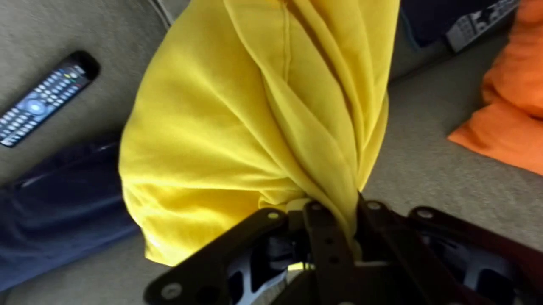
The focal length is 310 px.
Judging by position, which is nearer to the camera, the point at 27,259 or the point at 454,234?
the point at 454,234

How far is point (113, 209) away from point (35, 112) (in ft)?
0.675

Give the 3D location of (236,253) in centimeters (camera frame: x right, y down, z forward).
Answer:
(-1.2, 3.1, 9.8)

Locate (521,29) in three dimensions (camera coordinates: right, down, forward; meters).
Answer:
(0.277, -0.141, 0.349)

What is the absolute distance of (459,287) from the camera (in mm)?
75

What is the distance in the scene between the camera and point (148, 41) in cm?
51.6

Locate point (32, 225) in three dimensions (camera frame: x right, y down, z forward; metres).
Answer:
(-0.377, 0.112, 0.487)

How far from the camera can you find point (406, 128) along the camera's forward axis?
1.568 feet

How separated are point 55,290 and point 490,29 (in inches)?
34.71

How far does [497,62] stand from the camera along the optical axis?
38.6 centimetres

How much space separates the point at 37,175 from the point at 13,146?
0.082 m

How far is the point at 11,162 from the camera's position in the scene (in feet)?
1.833

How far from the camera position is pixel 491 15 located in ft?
1.725

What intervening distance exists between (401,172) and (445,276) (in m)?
0.391

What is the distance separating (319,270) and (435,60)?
1.887 feet

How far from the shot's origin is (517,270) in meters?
0.093

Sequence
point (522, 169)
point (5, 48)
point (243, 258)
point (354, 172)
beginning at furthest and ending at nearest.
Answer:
point (5, 48)
point (522, 169)
point (354, 172)
point (243, 258)

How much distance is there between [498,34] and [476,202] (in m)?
0.332

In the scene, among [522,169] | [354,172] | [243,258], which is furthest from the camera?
[522,169]

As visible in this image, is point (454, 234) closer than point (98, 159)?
Yes

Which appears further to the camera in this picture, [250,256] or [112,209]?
[112,209]

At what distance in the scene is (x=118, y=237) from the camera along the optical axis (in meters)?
0.524

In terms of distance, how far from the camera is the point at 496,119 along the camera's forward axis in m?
0.381
